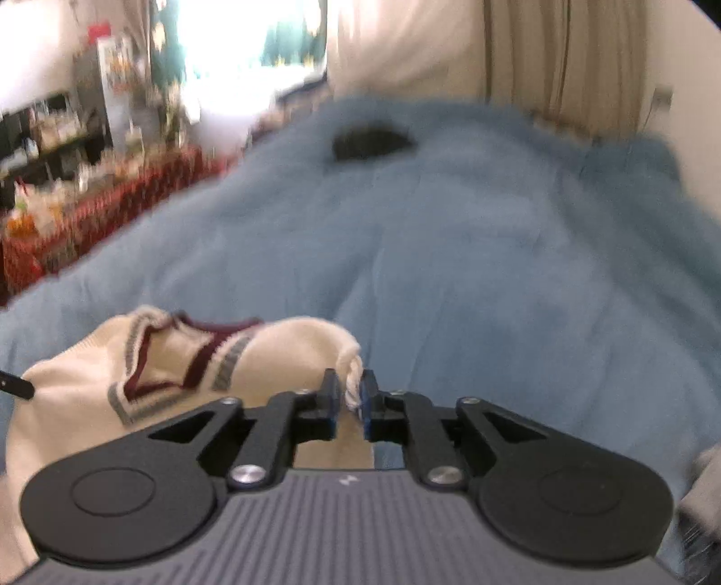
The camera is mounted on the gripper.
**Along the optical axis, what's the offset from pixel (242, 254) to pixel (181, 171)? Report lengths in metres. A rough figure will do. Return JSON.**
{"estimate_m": 0.86}

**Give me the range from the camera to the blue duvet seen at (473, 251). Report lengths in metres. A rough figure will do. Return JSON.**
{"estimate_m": 0.42}

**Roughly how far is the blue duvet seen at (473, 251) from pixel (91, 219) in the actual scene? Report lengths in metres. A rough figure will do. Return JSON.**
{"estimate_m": 1.31}

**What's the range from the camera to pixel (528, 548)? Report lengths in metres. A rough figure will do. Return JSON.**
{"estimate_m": 0.04}

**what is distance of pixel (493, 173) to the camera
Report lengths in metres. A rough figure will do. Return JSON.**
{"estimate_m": 0.73}

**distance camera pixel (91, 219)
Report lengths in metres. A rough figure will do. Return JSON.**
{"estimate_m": 0.98}

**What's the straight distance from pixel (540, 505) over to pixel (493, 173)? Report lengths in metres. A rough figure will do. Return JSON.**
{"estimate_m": 0.84}

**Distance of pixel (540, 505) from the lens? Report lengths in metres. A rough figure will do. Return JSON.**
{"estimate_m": 0.04}

